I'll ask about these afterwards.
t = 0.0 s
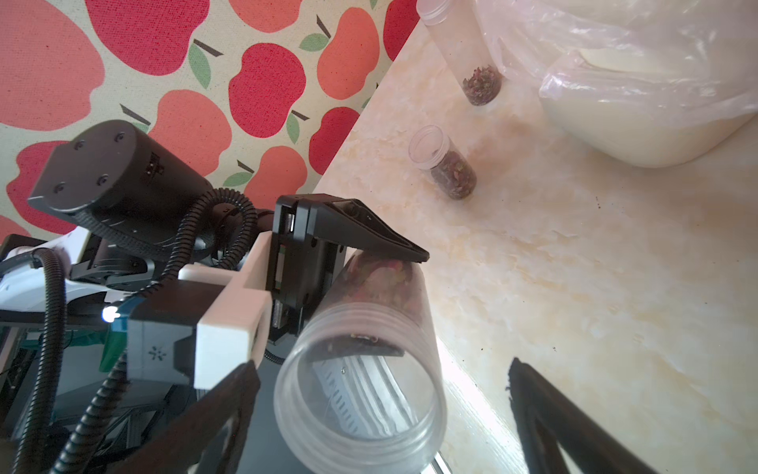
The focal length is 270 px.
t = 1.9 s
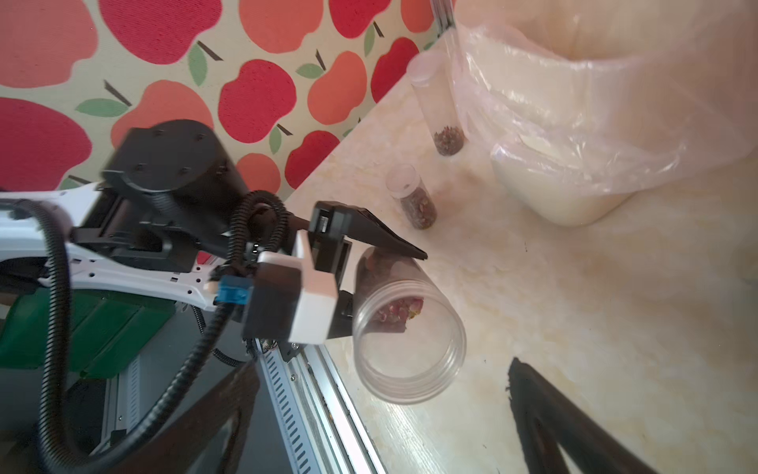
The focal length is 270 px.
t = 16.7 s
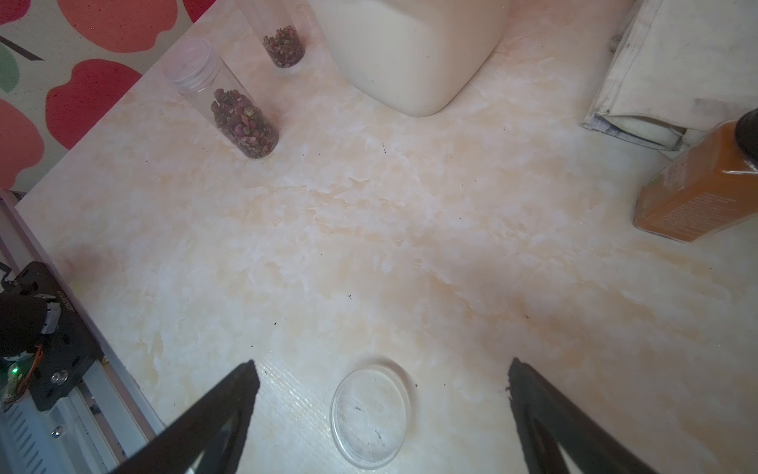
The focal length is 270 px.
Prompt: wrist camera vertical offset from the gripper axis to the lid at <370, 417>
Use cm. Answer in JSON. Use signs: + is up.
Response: {"up_cm": -14.4}

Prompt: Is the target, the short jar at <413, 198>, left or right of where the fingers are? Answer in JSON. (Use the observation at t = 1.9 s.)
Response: {"result": "right"}

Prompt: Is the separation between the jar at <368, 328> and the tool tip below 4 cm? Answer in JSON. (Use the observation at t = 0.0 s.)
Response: {"result": true}

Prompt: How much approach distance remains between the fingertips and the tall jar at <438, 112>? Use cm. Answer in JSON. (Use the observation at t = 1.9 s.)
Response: {"result_cm": 43.0}

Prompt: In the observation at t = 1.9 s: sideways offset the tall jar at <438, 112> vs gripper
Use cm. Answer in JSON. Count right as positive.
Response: {"right_cm": 9.4}

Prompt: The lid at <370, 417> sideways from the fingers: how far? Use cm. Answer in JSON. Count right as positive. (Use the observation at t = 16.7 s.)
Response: {"right_cm": -1.0}

